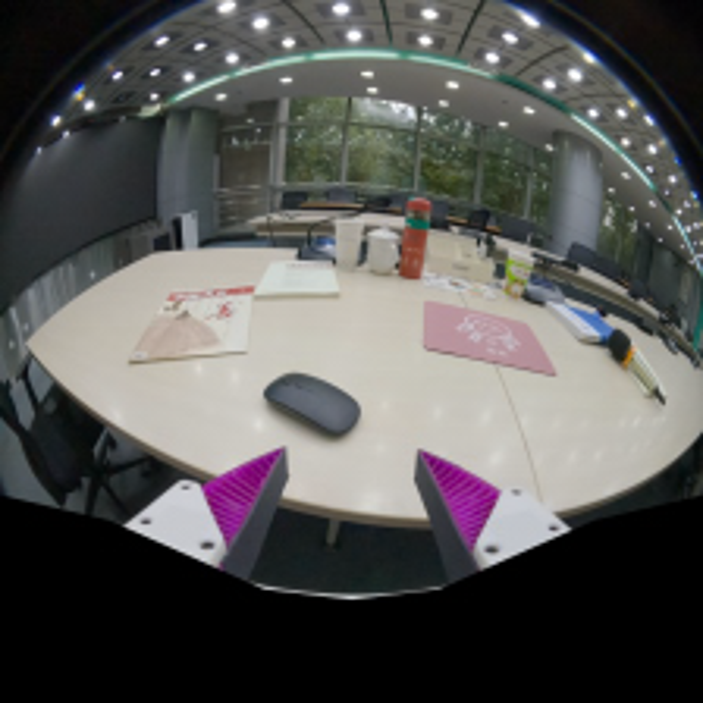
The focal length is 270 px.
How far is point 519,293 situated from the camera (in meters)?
0.670

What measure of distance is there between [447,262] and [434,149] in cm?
504.3

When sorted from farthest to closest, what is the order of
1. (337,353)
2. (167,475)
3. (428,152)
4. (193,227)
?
1. (428,152)
2. (193,227)
3. (167,475)
4. (337,353)

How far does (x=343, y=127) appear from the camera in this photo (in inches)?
153.32

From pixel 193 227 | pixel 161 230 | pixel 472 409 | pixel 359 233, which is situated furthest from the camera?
pixel 193 227

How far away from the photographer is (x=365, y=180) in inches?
177.45

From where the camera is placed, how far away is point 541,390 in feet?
1.147

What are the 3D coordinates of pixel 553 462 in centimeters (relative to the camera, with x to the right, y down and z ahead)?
(23.7, 13.2, 23.4)

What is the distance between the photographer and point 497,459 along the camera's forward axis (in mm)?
248

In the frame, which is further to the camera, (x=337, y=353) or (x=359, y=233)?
(x=359, y=233)

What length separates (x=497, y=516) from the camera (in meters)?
0.078

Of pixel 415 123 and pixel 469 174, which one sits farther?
pixel 469 174

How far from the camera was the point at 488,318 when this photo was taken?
1.801ft

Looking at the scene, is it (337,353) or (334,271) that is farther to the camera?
(334,271)

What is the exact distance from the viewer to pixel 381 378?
358mm

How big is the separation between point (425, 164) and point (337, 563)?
5.761 m

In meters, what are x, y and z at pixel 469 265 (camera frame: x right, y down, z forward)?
(0.364, -0.265, 0.771)

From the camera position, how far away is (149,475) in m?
0.897

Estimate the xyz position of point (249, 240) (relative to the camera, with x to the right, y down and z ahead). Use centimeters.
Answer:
(-183.9, -198.3, 441.1)

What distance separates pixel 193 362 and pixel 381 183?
5.312m

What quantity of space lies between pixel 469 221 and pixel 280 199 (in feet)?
11.863

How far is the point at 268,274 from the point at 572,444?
2.340 feet

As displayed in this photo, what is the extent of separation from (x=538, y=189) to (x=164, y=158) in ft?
23.742
